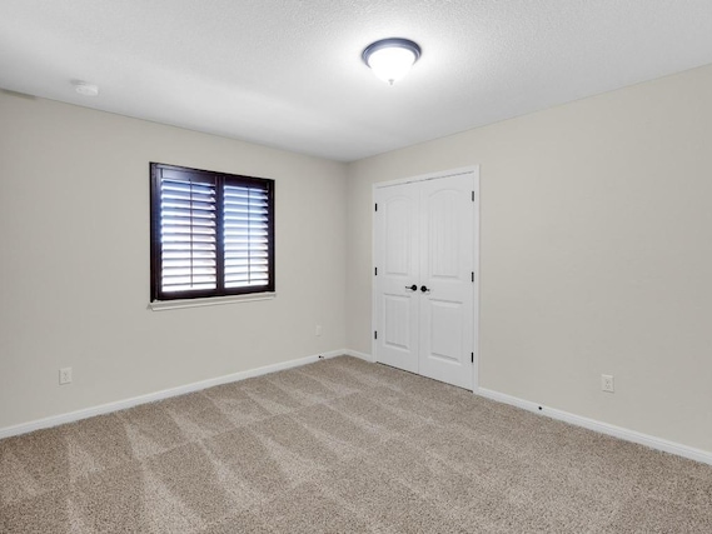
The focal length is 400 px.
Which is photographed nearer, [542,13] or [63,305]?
[542,13]

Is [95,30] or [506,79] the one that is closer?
[95,30]

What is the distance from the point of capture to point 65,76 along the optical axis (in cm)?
252

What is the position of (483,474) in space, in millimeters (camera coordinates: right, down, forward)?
(751, 1227, 2358)

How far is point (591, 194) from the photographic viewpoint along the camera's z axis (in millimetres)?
2978

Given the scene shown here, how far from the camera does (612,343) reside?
9.50 feet

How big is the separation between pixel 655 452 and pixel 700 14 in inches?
100

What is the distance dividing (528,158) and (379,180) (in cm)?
173

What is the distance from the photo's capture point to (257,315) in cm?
417

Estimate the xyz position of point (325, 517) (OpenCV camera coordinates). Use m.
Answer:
(-0.15, 1.24, 1.95)

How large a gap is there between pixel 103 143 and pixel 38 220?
0.78 meters

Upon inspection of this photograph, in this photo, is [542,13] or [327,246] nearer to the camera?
[542,13]

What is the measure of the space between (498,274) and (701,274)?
1.35 meters

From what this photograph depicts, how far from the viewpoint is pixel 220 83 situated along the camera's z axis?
8.72ft

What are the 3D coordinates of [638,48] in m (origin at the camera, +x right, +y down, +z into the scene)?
(1.58, -1.23, 2.26)

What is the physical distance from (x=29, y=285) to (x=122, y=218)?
2.66 feet

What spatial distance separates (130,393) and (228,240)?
159cm

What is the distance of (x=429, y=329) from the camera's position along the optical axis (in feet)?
13.6

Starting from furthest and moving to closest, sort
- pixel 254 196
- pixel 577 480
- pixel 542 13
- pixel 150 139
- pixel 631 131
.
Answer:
pixel 254 196, pixel 150 139, pixel 631 131, pixel 577 480, pixel 542 13

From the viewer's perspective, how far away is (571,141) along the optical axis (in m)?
3.07

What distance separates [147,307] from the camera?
11.1ft

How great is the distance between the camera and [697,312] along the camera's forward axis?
2554mm

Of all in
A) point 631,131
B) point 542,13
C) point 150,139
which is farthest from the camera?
point 150,139
